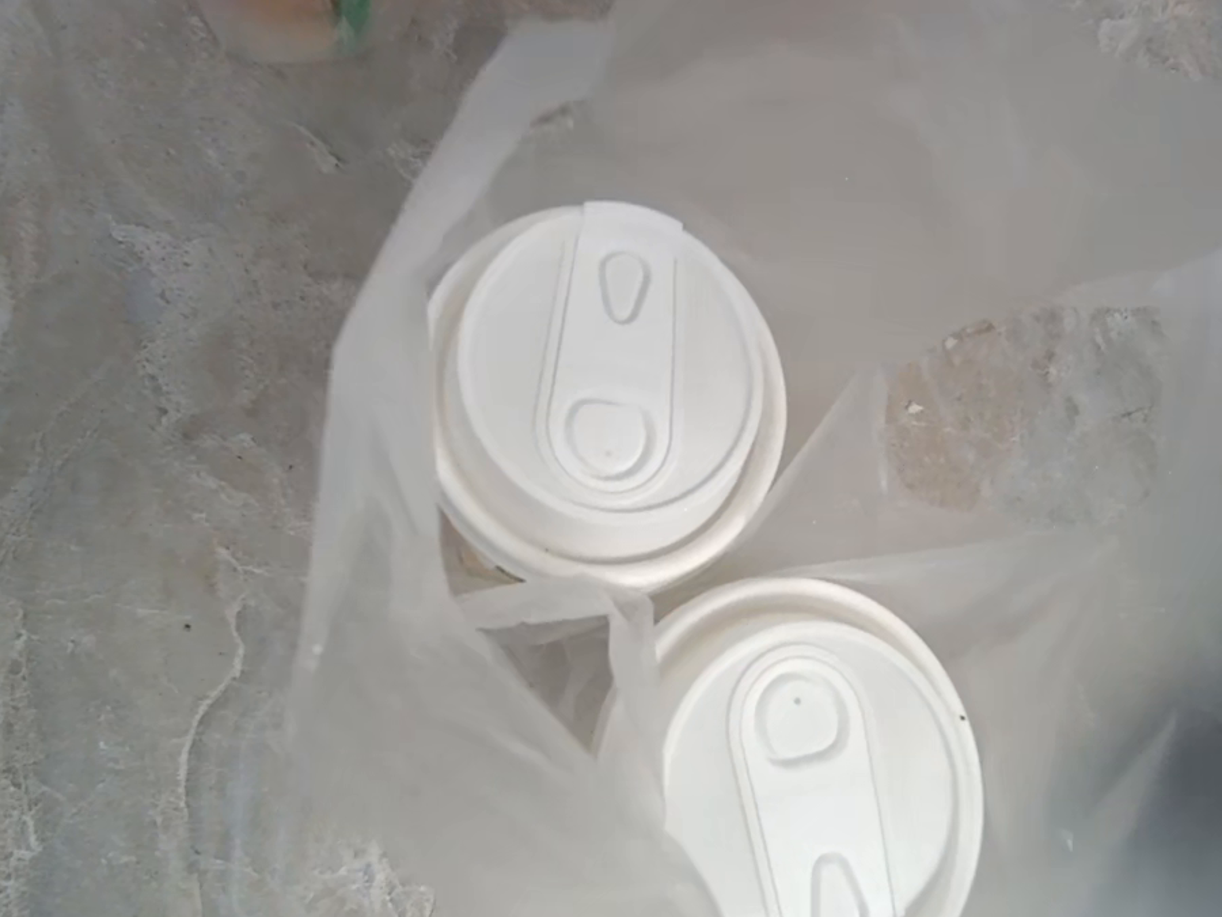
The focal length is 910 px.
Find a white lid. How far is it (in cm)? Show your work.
Location: (826, 777)
Edges: (666, 810), (980, 795)
Apparent size = sqrt((980 - 666)**2 + (810 - 795)**2) = 314 px
Physical size ~ 6.8 cm
Depth = focal length * physical size / apparent size = 910 * 6.8 / 314 = 19.7 cm
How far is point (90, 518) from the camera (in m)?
0.326
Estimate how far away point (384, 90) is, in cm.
39.0
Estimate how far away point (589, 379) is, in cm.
20.2
